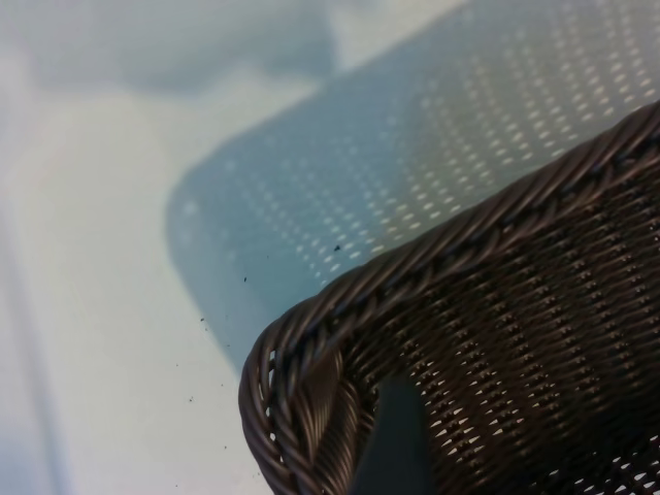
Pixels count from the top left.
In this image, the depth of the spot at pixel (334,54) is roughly 20.6 centimeters.
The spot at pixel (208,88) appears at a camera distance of 20.5 centimeters.
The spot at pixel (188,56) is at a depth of 20.6 centimeters.
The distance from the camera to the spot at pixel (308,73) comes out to 20.6 centimeters.
